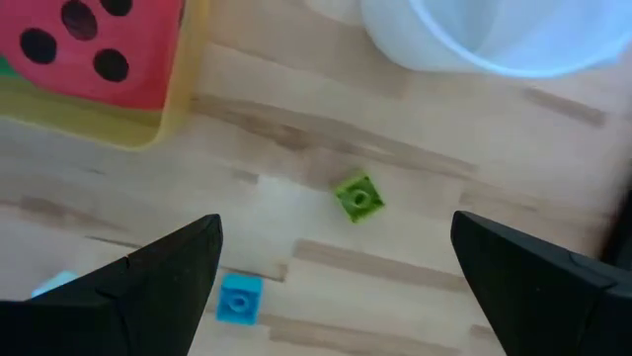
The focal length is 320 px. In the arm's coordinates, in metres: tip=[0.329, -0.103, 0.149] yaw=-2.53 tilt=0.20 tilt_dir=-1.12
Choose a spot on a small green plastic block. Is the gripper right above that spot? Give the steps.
Small green plastic block: pixel (357, 196)
Going straight down, the gripper lands at: (320, 167)
Offset right in the picture ~ 0.029 m
Offset up in the picture ~ -0.020 m
Picture right, in the arm's axes = (cos(yaw), sin(yaw)) = (cos(-2.53), sin(-2.53)) = (-0.819, -0.574)
Picture up, in the arm's axes = (-sin(yaw), cos(yaw)) = (0.574, -0.819)
Move = offset right * picture right + offset up * picture up = 0.029 * (-0.819, -0.574) + (-0.020) * (0.574, -0.819) = (-0.035, 0.000) m
New position = tip + move = (0.329, -0.103) + (-0.035, 0.000) = (0.294, -0.103) m
Length of the move = sqrt((-0.035)**2 + 0.000**2) = 0.035 m
Lined up (within 0.02 m)? 0.035 >= 0.02, so no
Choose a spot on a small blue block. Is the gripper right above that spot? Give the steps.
Small blue block: pixel (238, 298)
Going straight down, the gripper lands at: (320, 167)
Offset right in the picture ~ -0.067 m
Offset up in the picture ~ -0.102 m
Picture right, in the arm's axes = (cos(yaw), sin(yaw)) = (cos(-2.53), sin(-2.53)) = (-0.819, -0.574)
Picture up, in the arm's axes = (-sin(yaw), cos(yaw)) = (0.574, -0.819)
Move = offset right * picture right + offset up * picture up = -0.067 * (-0.819, -0.574) + (-0.102) * (0.574, -0.819) = (-0.004, 0.122) m
New position = tip + move = (0.329, -0.103) + (-0.004, 0.122) = (0.325, 0.019) m
Length of the move = sqrt((-0.004)**2 + 0.122**2) = 0.122 m
Lined up (within 0.02 m)? 0.122 >= 0.02, so no
